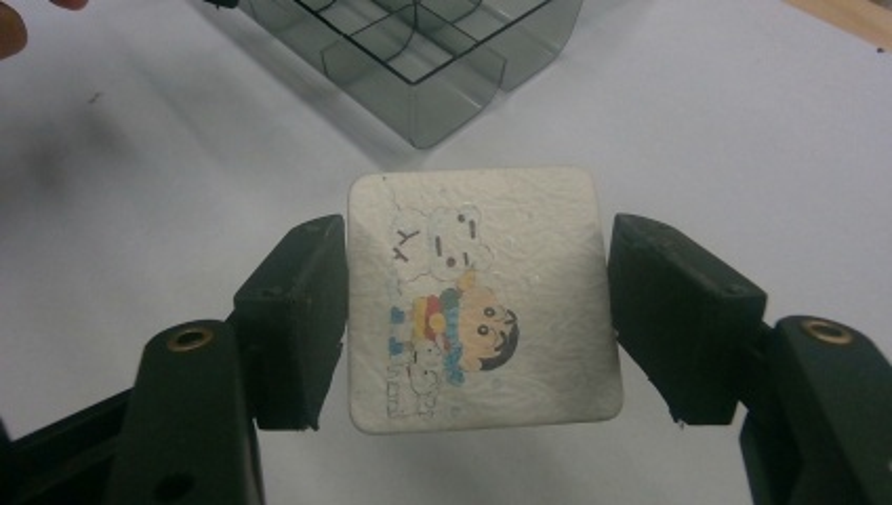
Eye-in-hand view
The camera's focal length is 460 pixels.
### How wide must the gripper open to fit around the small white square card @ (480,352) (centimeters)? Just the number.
5

